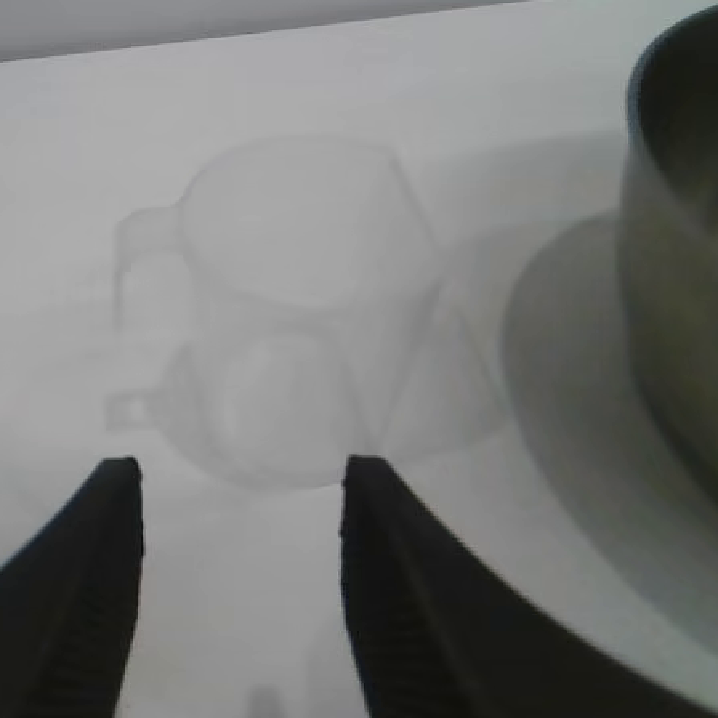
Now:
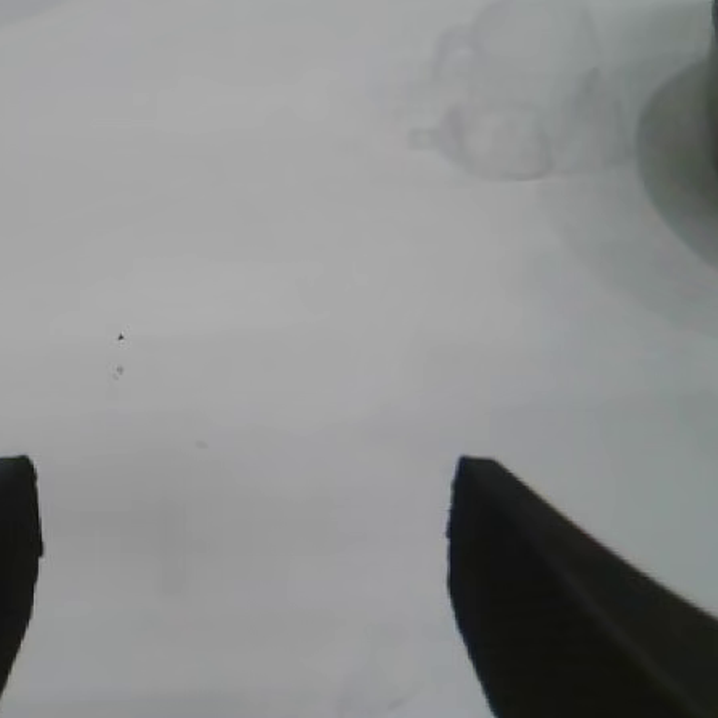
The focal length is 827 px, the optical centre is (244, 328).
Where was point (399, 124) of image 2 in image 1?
[90, 386]
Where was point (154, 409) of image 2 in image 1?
out of view
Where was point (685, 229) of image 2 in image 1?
[648, 562]
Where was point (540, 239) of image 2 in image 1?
hidden
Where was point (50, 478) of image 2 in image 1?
out of view
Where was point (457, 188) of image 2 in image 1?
[206, 518]
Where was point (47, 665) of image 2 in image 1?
out of view
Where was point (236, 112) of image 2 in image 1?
out of view
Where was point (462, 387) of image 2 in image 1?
out of view
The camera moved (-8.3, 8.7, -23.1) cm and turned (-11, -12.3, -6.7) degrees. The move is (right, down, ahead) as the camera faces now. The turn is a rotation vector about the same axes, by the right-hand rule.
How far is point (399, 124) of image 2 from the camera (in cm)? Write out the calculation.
Same point in image 1: (90, 386)
Lens distortion: small
Without the rotation = (90, 386) rotated by (11, 12.3, 6.7) degrees = (273, 219)
Disparity in x = 273 - 399 = -126 px
Pixels from centre = 273 - 244 = 29 px
Depth = (focal length · move right - pixels from centre · move ahead) / disparity = (827 · (-8.3) - 29 · (-23.1)) / (-126) = (-6864.1 - (-669.9)) / (-126) = -6194.2 / (-126) = 49.2 cm
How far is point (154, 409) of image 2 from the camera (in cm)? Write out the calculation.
Same point in image 1: out of view, so can't triangulate
Depth by eye ≈ 39.2 cm
